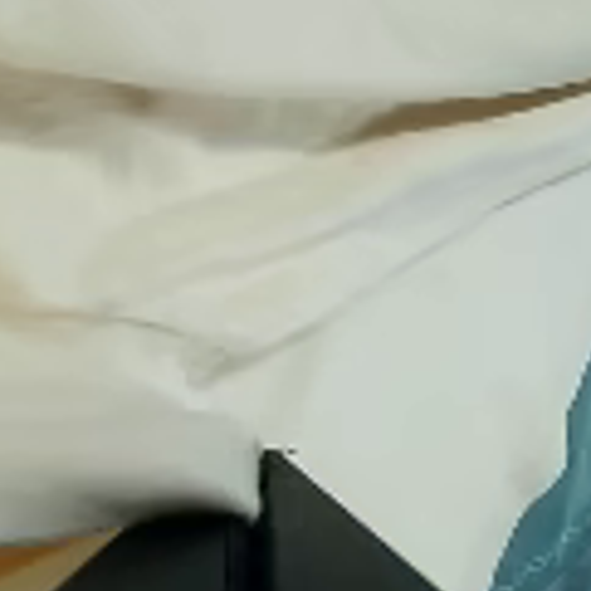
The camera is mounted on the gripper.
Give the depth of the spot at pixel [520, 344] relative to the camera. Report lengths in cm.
44.2 centimetres
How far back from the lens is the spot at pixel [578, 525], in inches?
21.6 inches
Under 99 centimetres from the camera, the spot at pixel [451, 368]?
yes
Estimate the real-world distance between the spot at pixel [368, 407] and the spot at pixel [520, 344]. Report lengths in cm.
9.5 centimetres
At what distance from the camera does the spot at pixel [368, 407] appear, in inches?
14.6 inches
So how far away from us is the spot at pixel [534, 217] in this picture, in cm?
43.2 centimetres
